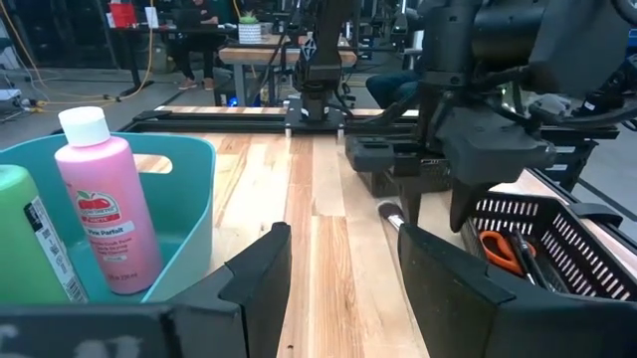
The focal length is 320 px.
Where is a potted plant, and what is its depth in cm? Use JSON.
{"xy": [249, 21], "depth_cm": 189.4}
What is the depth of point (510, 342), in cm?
5.5
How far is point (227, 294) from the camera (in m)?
0.061
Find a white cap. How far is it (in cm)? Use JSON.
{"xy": [83, 119], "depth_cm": 23.2}
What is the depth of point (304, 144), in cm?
62.4
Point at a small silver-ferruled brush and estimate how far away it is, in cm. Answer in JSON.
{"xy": [390, 210], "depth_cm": 41.1}
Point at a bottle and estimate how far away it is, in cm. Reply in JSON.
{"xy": [96, 160], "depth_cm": 23.3}
